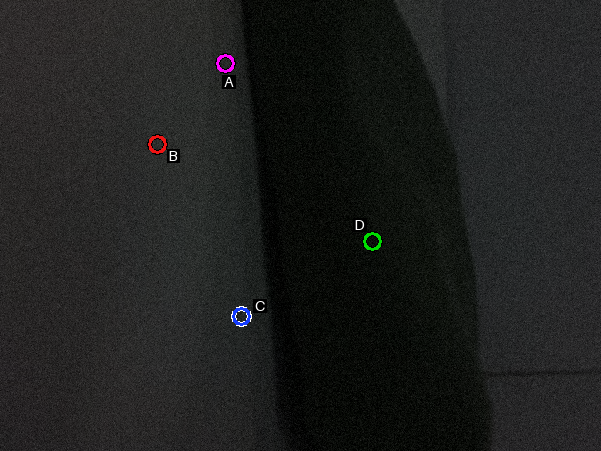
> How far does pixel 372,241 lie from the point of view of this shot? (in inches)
7.6 inches.
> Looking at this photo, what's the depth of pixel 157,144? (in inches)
5.8 inches.
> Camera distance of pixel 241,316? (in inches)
7.2 inches.
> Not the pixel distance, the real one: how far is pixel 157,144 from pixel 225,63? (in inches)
1.9 inches.
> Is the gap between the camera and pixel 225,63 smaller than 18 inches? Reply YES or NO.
YES.
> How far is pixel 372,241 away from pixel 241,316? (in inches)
1.9 inches.
